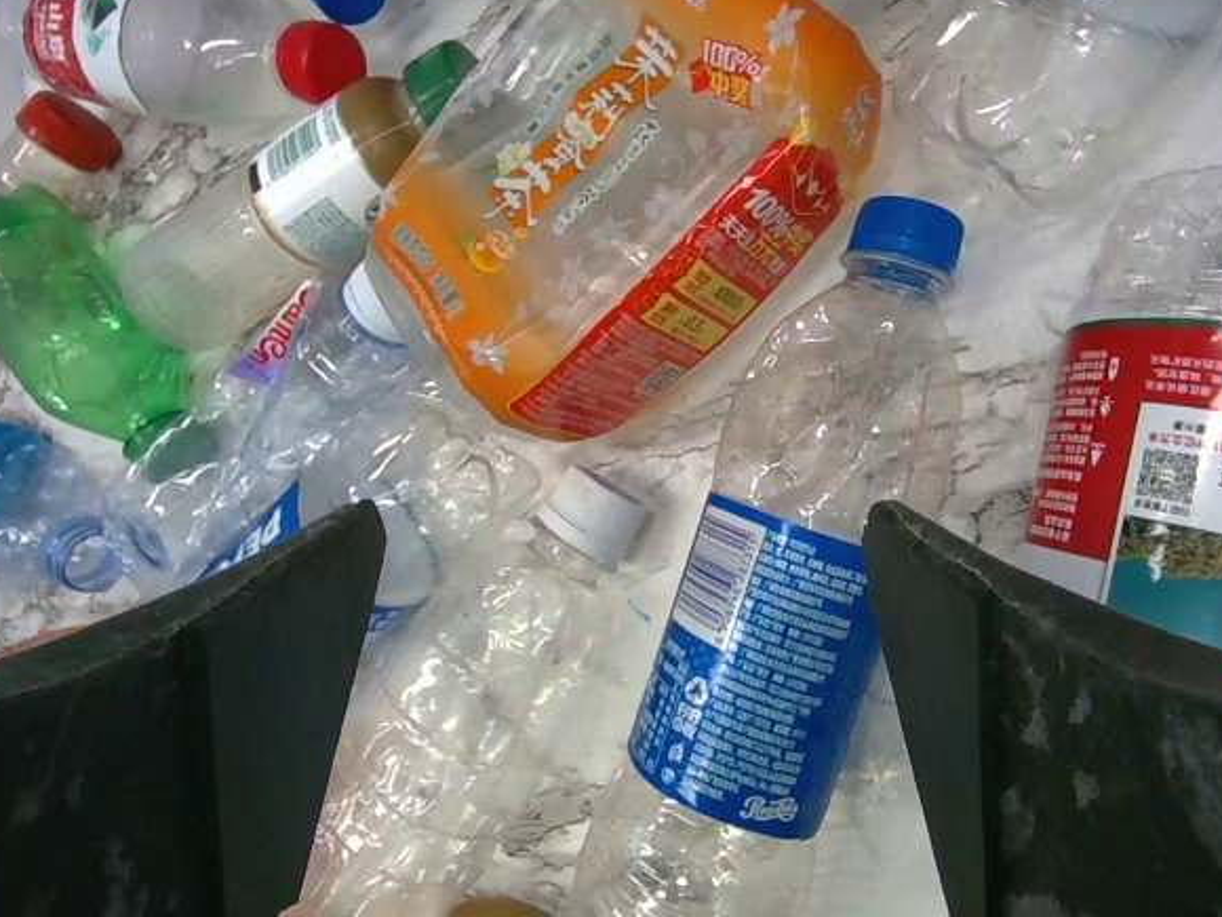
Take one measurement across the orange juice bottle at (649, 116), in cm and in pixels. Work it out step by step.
Physical span ≈ 11.1 cm
Opposite edges: (521, 15), (812, 245)
Apparent span = √((812 − 521)² + (245 − 15)²) = 371 px
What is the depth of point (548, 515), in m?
0.263
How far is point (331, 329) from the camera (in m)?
0.303
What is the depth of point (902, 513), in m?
0.135
